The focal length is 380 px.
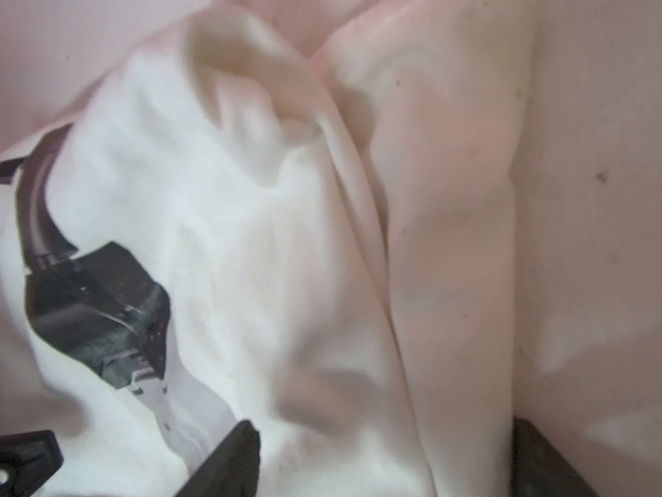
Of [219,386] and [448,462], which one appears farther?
[219,386]

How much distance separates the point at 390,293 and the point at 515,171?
0.131 feet

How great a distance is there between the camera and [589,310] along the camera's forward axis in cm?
7.9

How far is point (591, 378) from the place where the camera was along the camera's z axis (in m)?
0.081

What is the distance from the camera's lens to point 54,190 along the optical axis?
0.402 feet

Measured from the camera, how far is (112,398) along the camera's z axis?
16.2cm

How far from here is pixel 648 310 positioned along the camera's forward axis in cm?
7.2

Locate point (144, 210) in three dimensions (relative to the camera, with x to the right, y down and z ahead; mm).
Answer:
(-50, -10, 112)

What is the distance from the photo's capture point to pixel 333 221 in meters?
0.084

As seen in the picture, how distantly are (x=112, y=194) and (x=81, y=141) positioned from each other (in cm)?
1.4

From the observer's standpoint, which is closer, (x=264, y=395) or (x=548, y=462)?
(x=548, y=462)

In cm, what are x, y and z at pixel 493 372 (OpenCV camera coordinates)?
(3.6, 2.6, 8.1)

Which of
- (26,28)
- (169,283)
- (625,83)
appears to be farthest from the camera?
(26,28)

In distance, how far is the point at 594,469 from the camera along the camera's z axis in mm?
84

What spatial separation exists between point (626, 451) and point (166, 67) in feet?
0.409

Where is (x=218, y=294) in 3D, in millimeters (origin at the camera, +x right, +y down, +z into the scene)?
(-29, 11, 108)

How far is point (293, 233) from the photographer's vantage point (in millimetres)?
89

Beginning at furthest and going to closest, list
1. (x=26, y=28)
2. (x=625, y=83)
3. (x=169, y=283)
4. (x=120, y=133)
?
(x=26, y=28)
(x=169, y=283)
(x=120, y=133)
(x=625, y=83)

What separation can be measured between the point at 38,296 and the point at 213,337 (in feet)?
0.232

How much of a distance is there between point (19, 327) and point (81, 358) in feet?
0.159

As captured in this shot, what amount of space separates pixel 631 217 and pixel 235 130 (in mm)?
84

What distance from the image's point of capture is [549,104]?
0.076 metres

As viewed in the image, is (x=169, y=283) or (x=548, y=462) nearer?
(x=548, y=462)
